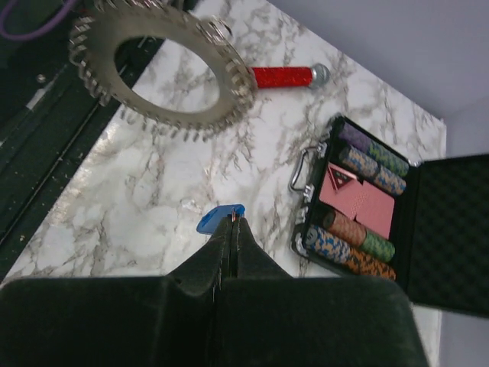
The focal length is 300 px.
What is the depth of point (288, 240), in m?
0.51
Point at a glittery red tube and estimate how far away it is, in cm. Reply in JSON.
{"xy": [269, 76], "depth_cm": 55.7}
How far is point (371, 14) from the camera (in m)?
0.66
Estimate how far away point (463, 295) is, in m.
0.47
